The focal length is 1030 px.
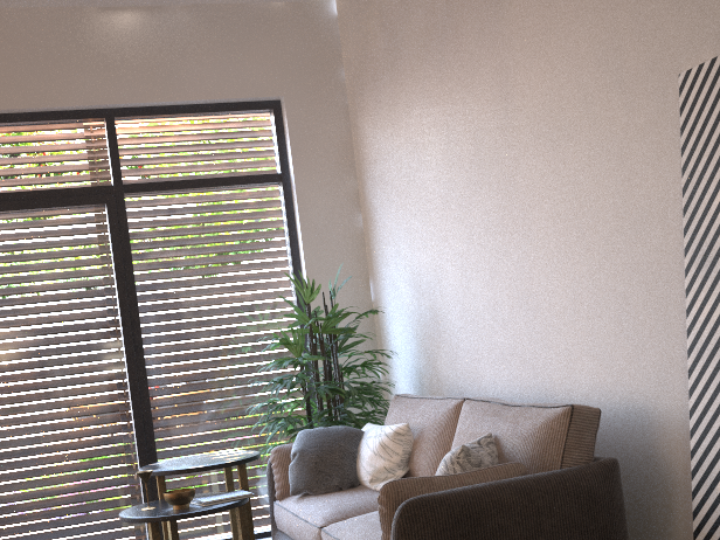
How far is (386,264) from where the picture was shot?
22.0ft

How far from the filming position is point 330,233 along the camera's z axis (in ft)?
23.1

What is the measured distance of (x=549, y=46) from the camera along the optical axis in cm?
441

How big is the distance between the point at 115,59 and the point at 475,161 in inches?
107

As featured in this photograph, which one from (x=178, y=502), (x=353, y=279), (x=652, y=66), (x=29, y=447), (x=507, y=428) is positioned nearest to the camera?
(x=652, y=66)

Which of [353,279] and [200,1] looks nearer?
[200,1]

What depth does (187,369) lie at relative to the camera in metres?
6.84

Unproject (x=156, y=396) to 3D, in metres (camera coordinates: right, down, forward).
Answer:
(-1.34, 0.83, 6.76)

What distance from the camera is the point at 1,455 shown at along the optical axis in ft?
21.2

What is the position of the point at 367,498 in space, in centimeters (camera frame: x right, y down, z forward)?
(4, 109, 488)

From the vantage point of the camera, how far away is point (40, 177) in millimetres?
6692

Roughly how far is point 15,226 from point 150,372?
125cm

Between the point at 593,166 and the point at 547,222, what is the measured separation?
47 centimetres

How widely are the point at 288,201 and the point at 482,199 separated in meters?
2.17

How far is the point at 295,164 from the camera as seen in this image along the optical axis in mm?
7003

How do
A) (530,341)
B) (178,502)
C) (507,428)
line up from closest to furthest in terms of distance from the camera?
(507,428) < (530,341) < (178,502)

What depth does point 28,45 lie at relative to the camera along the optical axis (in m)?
6.58

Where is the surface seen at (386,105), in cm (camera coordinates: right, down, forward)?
(16, -100, 642)

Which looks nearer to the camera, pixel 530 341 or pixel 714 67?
pixel 714 67

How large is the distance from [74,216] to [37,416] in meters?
1.30

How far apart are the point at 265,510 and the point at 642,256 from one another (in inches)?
152

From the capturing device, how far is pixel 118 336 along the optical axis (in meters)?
6.73

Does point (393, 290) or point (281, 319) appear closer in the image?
point (393, 290)
